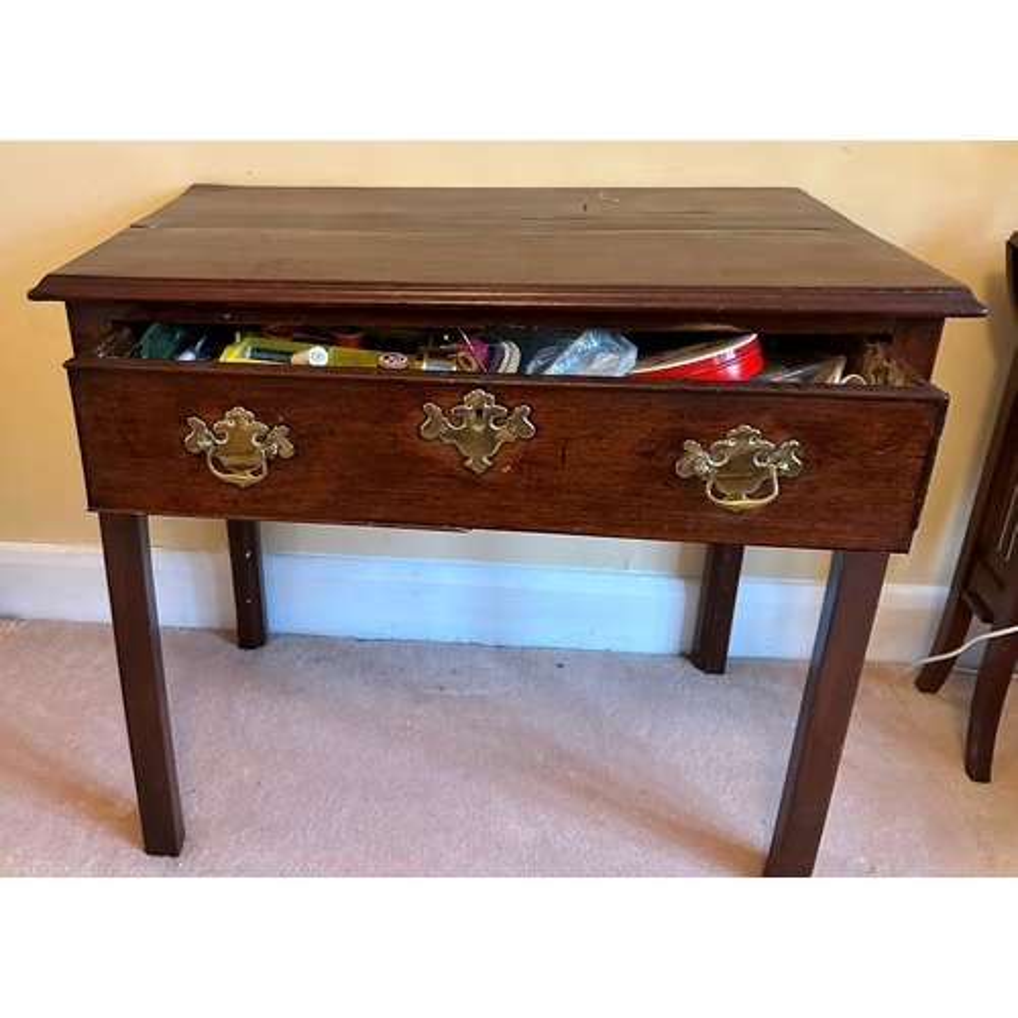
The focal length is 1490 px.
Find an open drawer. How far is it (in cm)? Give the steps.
Pixel: (514, 448)
Endpoints: (80, 436), (929, 467)
Apparent size = √((929 − 80)² + (467 − 436)²) = 850 px
Physical size ≈ 67.6 cm
Depth = focal length × physical size / apparent size = 1490 × 67.6 / 850 = 118.5 cm
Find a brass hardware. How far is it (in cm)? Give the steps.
Pixel: (740, 467)
Endpoints: (676, 471), (801, 465)
Apparent size = √((801 − 676)² + (471 − 465)²) = 125 px
Physical size ≈ 9.8 cm
Depth = focal length × physical size / apparent size = 1490 × 9.8 / 125 = 116.8 cm
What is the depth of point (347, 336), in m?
1.275
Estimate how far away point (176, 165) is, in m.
1.529
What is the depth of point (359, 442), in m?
1.195
